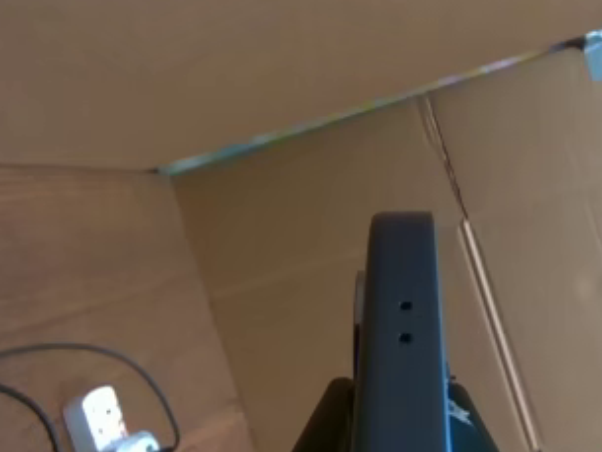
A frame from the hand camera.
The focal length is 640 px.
> quick check: the socket at (105, 439) or pixel (470, 198) closer to cam?
the socket at (105, 439)
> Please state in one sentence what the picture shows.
The picture shows a dark gripper in front of large brown cardboard panels, with a white electrical fitting and a dark cable at the lower left.
> distance from camera to the spot at (401, 352)? (in centimeters) A rough figure will do.
9 cm
> Estimate, in the real 3D scene, the distance from the socket at (105, 439) to the spot at (401, 352). (in centimeters) A rough figure will do.
69 cm
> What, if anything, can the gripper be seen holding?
Nothing that can be seen.
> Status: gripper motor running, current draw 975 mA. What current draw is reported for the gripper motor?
The reported current draw is 975 mA.
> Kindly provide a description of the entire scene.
Large brown panels resembling cardboard fill most of the view, with a narrow bluish strip along the edge between two of them and a vertical crease on the right. A dark gripper part with two small holes rises from the bottom of the frame. At the lower left, a white electrical fitting and a dark cable rest on a brown surface.
